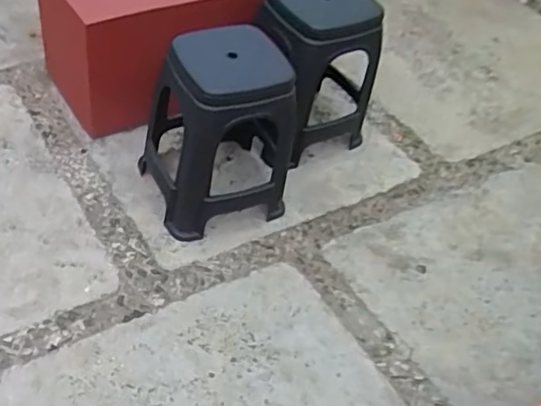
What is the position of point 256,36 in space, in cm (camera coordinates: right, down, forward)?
(-4.4, -40.3, 147.4)

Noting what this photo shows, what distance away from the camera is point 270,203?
68.41 inches

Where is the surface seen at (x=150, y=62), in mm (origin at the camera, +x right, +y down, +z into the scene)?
(-324, -371, 1542)

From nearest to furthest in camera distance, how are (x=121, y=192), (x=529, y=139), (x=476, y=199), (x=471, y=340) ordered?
(x=471, y=340)
(x=121, y=192)
(x=476, y=199)
(x=529, y=139)

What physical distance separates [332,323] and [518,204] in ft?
2.43

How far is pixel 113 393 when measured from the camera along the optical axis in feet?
4.17

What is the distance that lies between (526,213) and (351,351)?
0.76 m

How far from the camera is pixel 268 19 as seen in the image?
1.64m

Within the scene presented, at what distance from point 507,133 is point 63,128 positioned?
1458 millimetres

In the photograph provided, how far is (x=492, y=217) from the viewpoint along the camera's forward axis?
1.85 meters

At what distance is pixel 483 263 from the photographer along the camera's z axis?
1.74 m

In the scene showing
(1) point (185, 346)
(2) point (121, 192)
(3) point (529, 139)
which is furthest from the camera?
(3) point (529, 139)

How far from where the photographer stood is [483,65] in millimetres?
2281

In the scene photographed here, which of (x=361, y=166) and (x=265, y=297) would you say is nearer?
(x=265, y=297)

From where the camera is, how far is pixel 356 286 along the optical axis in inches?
63.46

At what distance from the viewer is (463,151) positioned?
2013 millimetres

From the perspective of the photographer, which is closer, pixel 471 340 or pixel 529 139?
pixel 471 340

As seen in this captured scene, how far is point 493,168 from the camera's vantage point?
6.521 feet

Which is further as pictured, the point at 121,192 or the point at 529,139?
the point at 529,139

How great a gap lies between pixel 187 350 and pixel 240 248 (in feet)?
1.18

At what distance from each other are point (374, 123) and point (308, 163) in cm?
31.8

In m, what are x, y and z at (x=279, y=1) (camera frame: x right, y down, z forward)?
(0.010, -0.540, 1.659)

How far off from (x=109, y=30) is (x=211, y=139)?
1.460ft
